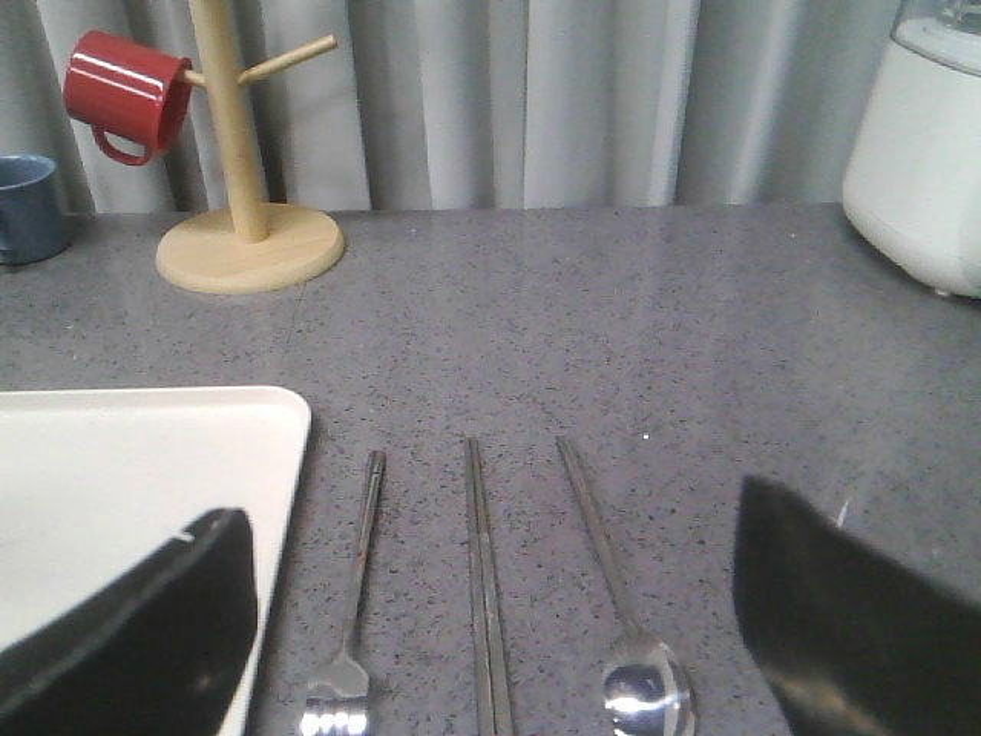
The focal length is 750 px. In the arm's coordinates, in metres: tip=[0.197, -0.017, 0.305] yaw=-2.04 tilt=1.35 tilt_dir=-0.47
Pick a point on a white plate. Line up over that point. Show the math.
White plate: at (108, 471)
Spot straight below the gripper: below the picture
Offset right in the picture ≈ -0.215 m
Offset up in the picture ≈ 0.232 m
Picture right, in the arm's axes = (cos(yaw), sin(yaw)) = (cos(-2.04), sin(-2.04)) = (-0.452, -0.892)
Picture up, in the arm's axes = (-sin(yaw), cos(yaw)) = (0.892, -0.452)
Move = offset right * picture right + offset up * picture up = -0.215 * (-0.452, -0.892) + 0.232 * (0.892, -0.452) = (0.304, 0.087) m
New position = tip + move = (0.197, -0.017) + (0.304, 0.087) = (0.501, 0.070) m
Distance to move = sqrt(0.304^2 + 0.087^2) = 0.316 m
Already lined up (within 0.02 m)? 0.316 >= 0.02, so no
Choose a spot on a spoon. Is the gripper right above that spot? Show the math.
Spoon: at (646, 681)
Spot straight below the gripper: below the picture
Offset right in the picture ≈ 0.056 m
Offset up in the picture ≈ 0.109 m
Picture right, in the arm's axes = (cos(yaw), sin(yaw)) = (cos(-2.04), sin(-2.04)) = (-0.452, -0.892)
Picture up, in the arm's axes = (-sin(yaw), cos(yaw)) = (0.892, -0.452)
Move = offset right * picture right + offset up * picture up = 0.056 * (-0.452, -0.892) + 0.109 * (0.892, -0.452) = (0.072, -0.099) m
New position = tip + move = (0.197, -0.017) + (0.072, -0.099) = (0.269, -0.116) m
Distance to move = sqrt(0.072^2 + (-0.099)^2) = 0.122 m
Lined up (within 0.02 m)? 0.122 >= 0.02, so no
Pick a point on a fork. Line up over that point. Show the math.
Fork: at (334, 712)
Spot straight below the gripper: below the picture
Offset right in the picture ≈ -0.071 m
Offset up in the picture ≈ 0.095 m
Picture right, in the arm's axes = (cos(yaw), sin(yaw)) = (cos(-2.04), sin(-2.04)) = (-0.452, -0.892)
Picture up, in the arm's axes = (-sin(yaw), cos(yaw)) = (0.892, -0.452)
Move = offset right * picture right + offset up * picture up = -0.071 * (-0.452, -0.892) + 0.095 * (0.892, -0.452) = (0.117, 0.020) m
New position = tip + move = (0.197, -0.017) + (0.117, 0.020) = (0.314, 0.003) m
Distance to move = sqrt(0.117^2 + 0.020^2) = 0.119 m
Already lined up (within 0.02 m)? 0.119 >= 0.02, so no
